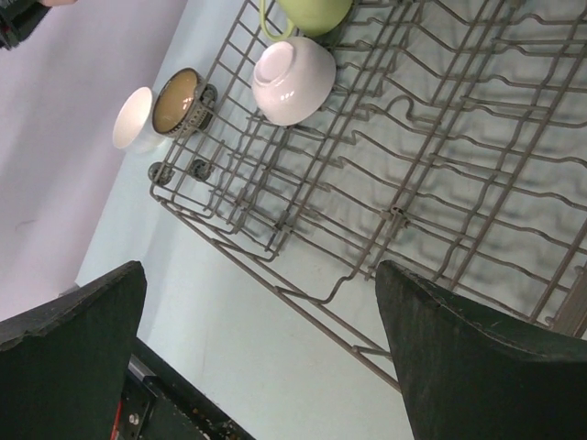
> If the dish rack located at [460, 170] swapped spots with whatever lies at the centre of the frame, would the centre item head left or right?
Right
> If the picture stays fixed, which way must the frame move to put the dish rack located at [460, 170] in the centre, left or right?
Right
